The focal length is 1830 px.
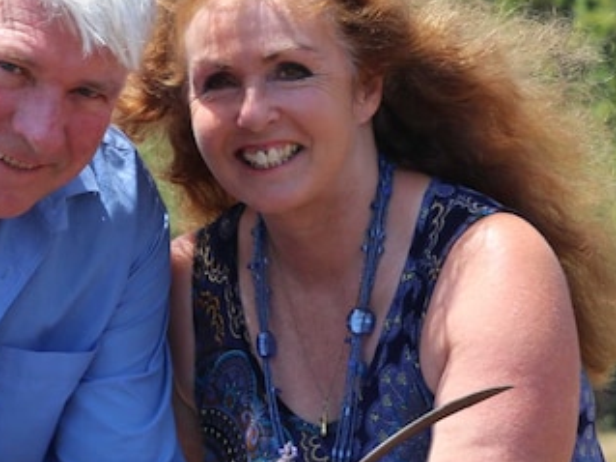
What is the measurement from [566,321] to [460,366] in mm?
211

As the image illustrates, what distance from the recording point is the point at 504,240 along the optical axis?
10.7 feet

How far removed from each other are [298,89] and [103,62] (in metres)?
0.57

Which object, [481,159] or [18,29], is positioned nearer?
[18,29]

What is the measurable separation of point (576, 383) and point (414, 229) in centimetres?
47

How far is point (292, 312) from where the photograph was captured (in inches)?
140

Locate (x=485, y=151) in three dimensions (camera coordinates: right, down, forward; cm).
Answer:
(35, -16, 365)

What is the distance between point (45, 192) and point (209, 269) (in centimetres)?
76

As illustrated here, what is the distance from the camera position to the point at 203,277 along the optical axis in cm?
361

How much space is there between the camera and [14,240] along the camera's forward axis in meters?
3.04

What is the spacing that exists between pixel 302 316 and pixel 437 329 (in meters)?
0.35

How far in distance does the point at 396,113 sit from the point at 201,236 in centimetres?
46

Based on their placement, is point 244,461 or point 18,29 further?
point 244,461

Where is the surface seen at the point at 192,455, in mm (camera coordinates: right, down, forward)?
(-224, 432, 3529)

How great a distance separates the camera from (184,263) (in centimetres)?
367

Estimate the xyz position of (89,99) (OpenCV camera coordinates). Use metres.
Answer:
(-0.34, -0.20, 2.85)

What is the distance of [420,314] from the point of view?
11.0 ft

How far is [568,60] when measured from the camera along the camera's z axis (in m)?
3.97

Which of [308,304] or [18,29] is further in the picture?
[308,304]

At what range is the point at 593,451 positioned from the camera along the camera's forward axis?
11.6ft

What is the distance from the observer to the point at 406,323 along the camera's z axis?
337 cm
